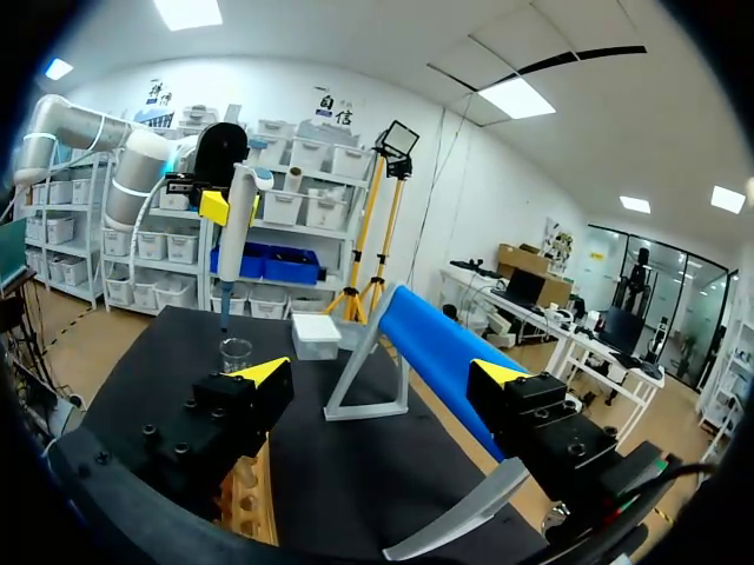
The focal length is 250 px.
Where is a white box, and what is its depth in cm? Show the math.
Location: (315, 334)
Opposite edges: (292, 336), (342, 336)
Apparent size = 342 - 292 = 50 px
Actual size ≈ 11.9 cm
Depth = focal length * actual size / apparent size = 250 * 11.9 / 50 = 59.5 cm
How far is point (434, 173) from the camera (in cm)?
253.5
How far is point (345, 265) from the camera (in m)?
2.34
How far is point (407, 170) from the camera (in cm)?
187.2
